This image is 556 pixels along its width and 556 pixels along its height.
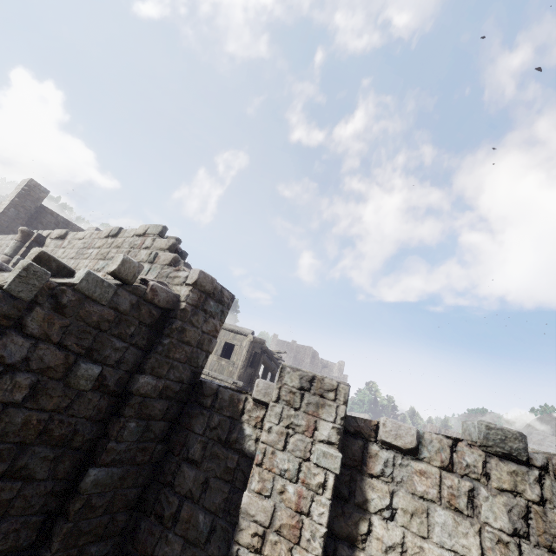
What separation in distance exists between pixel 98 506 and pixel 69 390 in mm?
1931

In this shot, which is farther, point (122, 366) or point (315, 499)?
point (122, 366)

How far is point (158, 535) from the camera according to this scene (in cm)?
469

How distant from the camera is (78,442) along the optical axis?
431cm

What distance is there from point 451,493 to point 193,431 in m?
4.43

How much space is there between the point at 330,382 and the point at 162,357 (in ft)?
10.1

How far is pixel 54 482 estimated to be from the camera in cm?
407

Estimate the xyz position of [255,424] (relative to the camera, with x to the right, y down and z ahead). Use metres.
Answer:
(-0.41, 2.74, 5.20)

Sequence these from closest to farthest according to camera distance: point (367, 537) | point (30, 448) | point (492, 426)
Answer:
1. point (30, 448)
2. point (367, 537)
3. point (492, 426)

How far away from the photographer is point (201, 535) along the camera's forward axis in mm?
4570

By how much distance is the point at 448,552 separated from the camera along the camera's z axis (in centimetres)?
391

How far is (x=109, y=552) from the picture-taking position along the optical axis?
14.9ft

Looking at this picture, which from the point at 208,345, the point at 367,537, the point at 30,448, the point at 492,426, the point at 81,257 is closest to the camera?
the point at 30,448

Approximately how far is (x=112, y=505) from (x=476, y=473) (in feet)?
19.0

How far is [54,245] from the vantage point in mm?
10680

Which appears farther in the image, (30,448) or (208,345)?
(208,345)

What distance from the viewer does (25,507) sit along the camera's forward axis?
3807 millimetres

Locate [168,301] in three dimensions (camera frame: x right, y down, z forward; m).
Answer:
(-2.14, 0.45, 5.41)

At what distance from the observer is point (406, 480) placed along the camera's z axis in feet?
14.4

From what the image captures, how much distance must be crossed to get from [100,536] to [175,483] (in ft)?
3.97

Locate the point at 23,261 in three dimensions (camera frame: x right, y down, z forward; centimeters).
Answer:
(-336, -21, 366)

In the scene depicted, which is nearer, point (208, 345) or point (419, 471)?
point (419, 471)

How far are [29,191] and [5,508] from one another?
2180 centimetres
